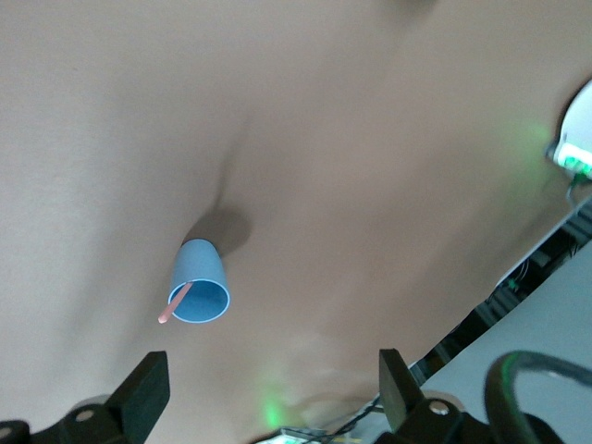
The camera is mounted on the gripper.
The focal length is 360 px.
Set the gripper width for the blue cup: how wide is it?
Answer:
6.7 cm or so.
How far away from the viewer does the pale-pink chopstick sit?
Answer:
About 39.8 cm.
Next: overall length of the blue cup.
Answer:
About 11.8 cm.
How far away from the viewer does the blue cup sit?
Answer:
Maybe 46.5 cm.
